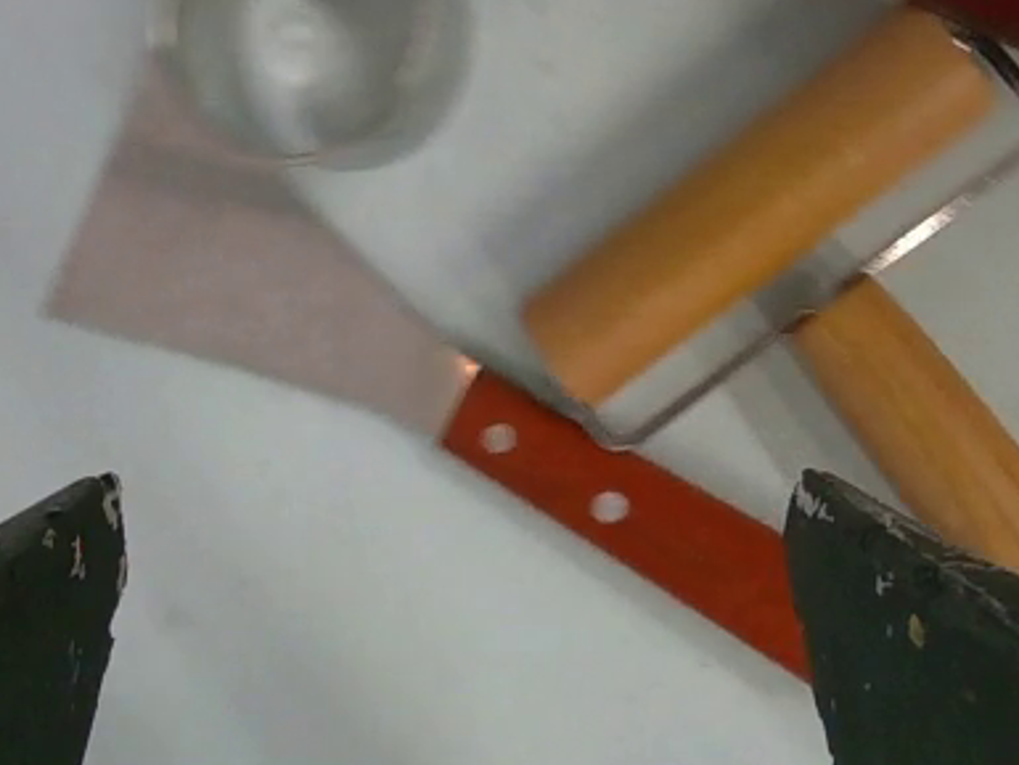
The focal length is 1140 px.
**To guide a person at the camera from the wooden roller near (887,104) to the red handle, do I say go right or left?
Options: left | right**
left

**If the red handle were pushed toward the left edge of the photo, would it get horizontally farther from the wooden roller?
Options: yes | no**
yes

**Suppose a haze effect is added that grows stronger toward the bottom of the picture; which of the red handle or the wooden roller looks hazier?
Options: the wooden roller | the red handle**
the red handle

